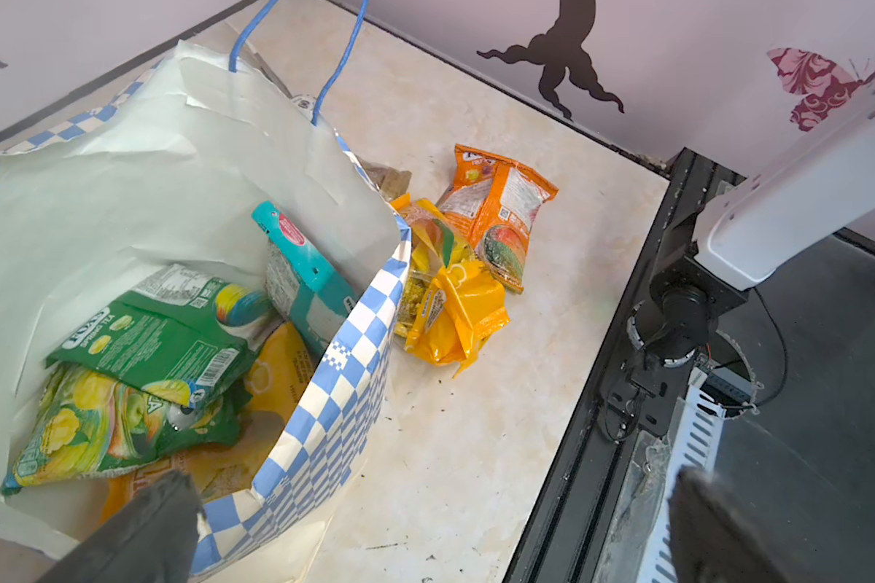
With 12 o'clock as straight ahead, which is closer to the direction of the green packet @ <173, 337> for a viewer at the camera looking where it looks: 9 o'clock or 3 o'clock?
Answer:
9 o'clock
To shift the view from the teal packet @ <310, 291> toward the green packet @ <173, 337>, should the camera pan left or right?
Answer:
left
